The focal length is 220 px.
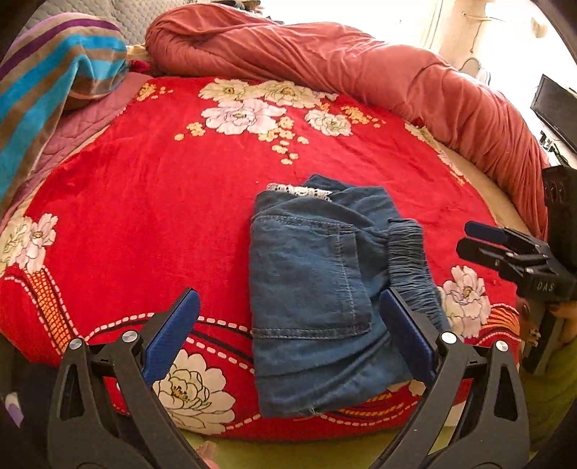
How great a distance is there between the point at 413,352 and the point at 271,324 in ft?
0.31

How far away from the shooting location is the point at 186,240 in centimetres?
19.9

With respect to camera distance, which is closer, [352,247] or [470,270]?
[352,247]

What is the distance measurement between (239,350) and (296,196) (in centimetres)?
14.5

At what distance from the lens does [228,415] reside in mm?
120

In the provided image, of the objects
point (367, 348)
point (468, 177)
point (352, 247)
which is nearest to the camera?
point (367, 348)

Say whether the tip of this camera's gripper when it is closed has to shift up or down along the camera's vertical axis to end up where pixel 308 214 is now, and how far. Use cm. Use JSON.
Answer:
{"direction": "up", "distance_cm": 5.0}

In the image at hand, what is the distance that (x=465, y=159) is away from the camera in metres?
0.57

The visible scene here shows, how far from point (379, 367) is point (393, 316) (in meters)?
0.06

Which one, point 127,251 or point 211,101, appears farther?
point 211,101

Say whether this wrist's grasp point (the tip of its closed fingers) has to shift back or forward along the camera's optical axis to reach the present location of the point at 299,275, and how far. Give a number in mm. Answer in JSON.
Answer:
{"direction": "forward", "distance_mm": 27}

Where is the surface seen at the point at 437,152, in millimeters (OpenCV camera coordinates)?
(402, -213, 473)

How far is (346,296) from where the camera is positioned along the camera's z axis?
0.15 metres

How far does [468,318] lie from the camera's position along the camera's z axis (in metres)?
0.18

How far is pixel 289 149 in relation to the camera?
0.32 m

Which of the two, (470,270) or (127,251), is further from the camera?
(470,270)

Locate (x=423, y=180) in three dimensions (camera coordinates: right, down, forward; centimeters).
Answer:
(26.1, -9.7, 36.4)

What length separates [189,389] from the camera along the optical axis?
12.3cm

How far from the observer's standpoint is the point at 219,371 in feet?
0.45

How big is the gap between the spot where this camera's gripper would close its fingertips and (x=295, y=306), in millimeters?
22

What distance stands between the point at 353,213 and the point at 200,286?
15.2 cm

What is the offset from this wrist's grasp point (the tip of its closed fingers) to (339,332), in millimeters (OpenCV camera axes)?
(34, 32, 2)

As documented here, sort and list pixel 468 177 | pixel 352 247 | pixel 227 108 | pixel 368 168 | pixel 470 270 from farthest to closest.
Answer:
pixel 468 177, pixel 227 108, pixel 368 168, pixel 470 270, pixel 352 247

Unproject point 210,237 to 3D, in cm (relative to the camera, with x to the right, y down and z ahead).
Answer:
(-7.5, 0.6, 20.6)

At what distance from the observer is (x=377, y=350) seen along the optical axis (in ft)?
0.41

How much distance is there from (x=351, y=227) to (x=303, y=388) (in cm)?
13.3

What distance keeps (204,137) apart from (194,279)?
0.24 meters
